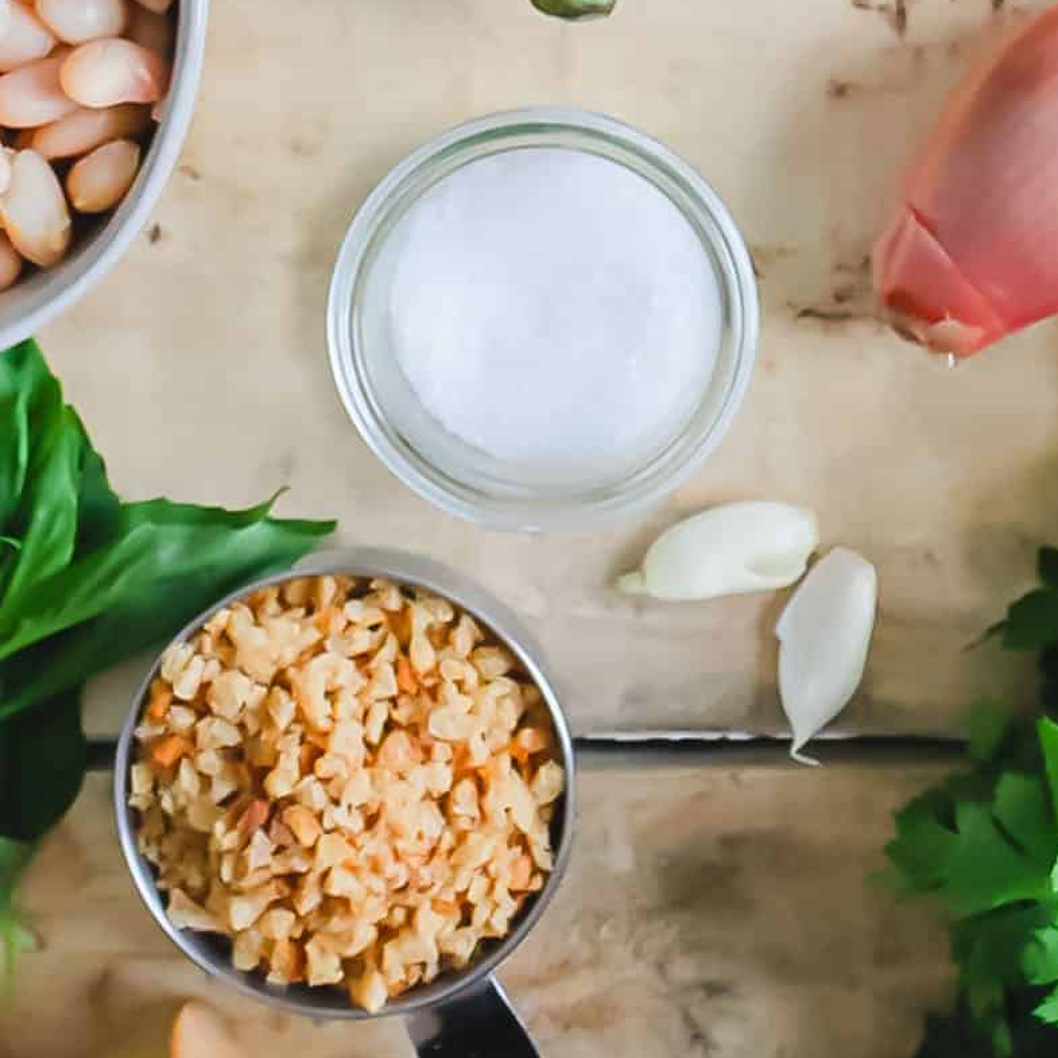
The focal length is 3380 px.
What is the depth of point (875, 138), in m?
0.55
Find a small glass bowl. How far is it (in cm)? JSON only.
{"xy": [427, 434], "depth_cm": 54.7}
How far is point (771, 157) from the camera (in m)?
0.55
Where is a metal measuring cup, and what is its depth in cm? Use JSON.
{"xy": [465, 1020], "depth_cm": 52.6}
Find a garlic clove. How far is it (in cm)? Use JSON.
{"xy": [824, 644], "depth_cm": 54.6}
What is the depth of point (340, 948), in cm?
51.3
